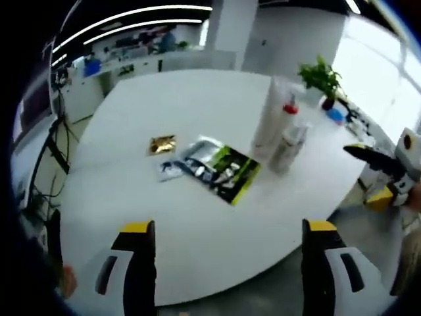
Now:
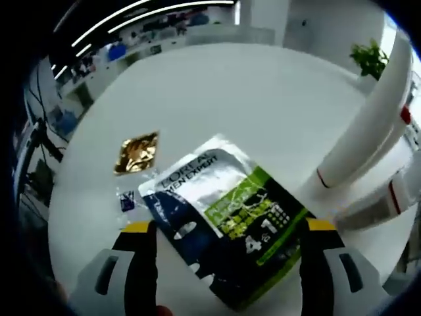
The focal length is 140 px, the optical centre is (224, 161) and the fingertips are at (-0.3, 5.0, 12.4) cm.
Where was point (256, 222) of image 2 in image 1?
[228, 164]
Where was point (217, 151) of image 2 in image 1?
[205, 141]
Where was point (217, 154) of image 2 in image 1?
[205, 142]
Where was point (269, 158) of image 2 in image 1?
[235, 143]
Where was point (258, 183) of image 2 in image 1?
[226, 151]
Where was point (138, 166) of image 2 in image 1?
[165, 150]
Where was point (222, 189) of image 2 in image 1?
[210, 154]
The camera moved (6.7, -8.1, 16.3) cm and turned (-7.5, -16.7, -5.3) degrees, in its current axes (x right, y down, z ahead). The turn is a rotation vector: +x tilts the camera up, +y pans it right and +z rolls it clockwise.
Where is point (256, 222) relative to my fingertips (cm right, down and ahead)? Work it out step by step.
Same point in image 1: (228, 164)
Lens distortion: too large to triangulate
Depth by eye: about 11.4 cm
Right of the camera: about 2.9 cm
Down from the camera: about 5.4 cm
Offset = (right, down, depth) - fingertips = (2.9, 5.4, 11.4) - (-0.3, 5.0, 12.4) = (3.2, 0.4, -1.0) cm
Would the fingertips close on that exact spot? maybe
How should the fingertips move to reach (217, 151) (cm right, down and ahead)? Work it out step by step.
Same point in image 1: (205, 141)
Lens distortion: small
Without the rotation = (205, 141) rotated by (7.5, 16.7, 5.3) degrees = (249, 122)
Parallax in x = 249 - 217 = 32 px
Pixels from centre = 249 - 224 = 25 px
Depth = (focal length * move right - pixels from centre * move ahead) / parallax = (140 * 6.7 - 25 * 16.3) / 32 = (938 - 407.5) / 32 = 530.5 / 32 = 16.6 cm
Right of the camera = (x - centre x) * depth / focal length = (217 - 224) * 16.6 / 140 = -0.8 cm
Down from the camera = (y - centre y) * depth / focal length = (151 - 161) * 16.6 / 140 = -1.2 cm
Offset = (right, down, depth) - fingertips = (-0.8, -1.2, 16.6) - (-0.3, 5.0, 12.4) = (-0.5, -6.2, 4.2) cm
Would the fingertips close on that exact spot? no
